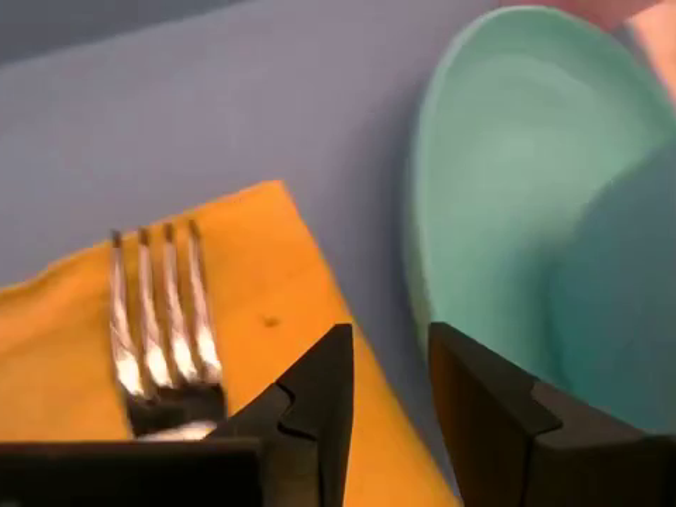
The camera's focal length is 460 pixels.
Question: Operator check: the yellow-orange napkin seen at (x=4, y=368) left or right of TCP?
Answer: left

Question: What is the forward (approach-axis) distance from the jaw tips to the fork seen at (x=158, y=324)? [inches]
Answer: 0.5 in

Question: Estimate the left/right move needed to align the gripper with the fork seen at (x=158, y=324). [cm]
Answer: 6.1 cm to the left

